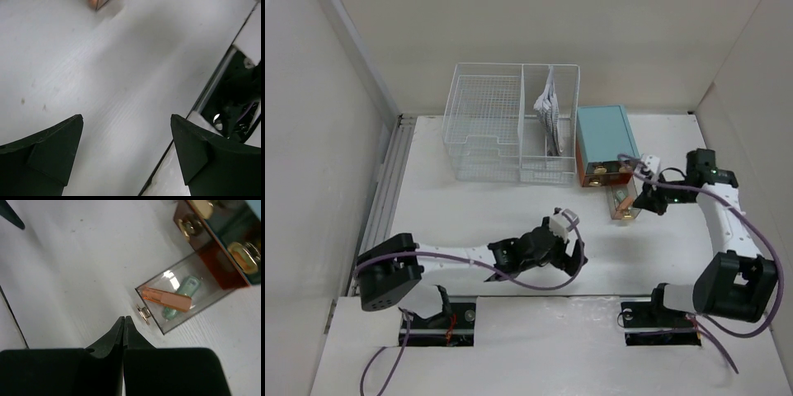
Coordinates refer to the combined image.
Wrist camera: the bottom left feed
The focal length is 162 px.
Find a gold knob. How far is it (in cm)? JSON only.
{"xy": [142, 313], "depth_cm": 29.6}
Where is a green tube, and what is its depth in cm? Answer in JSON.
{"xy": [182, 292], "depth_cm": 29.0}
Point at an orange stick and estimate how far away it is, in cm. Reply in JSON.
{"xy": [166, 298], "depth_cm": 26.7}
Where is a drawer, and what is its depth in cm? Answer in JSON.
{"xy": [212, 288], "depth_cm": 28.9}
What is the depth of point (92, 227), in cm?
31.2
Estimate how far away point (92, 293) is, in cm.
30.6
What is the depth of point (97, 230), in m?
0.311
